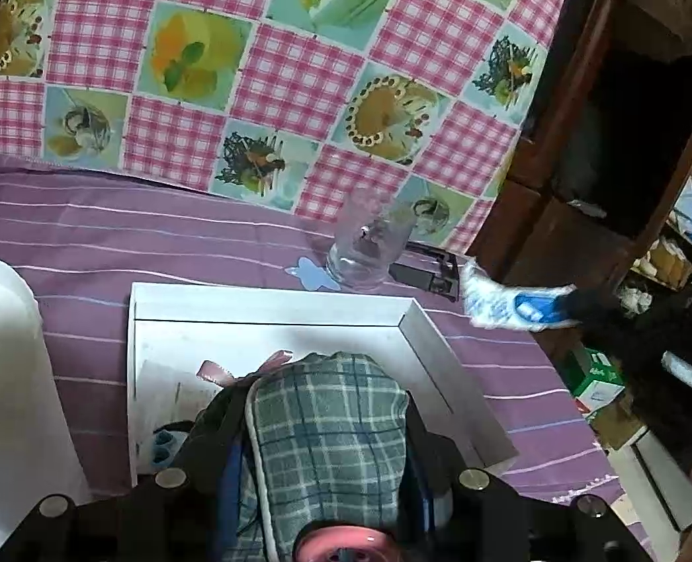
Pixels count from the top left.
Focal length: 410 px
Input: Is the spot at pixel (539, 430) nearer the camera than the spot at pixel (129, 375) is? (yes/no)
Output: no
Input: Say how far the spot at pixel (619, 275) is from the spot at pixel (61, 291). Measure in m.
Output: 1.033 m
Input: As seen in the photo, which lies farther from the camera: the spot at pixel (258, 420) or the spot at pixel (438, 346)?
Output: the spot at pixel (438, 346)
Input: How far does the spot at pixel (61, 291) lie from the point of view of this shot? Measure in m.
Output: 0.292 m
Input: What distance separates the spot at pixel (371, 156) from the camera? Measure in m.
Output: 0.514 m
Input: Let me know the depth of the spot at pixel (619, 275). Measure in m.
Output: 0.803 m
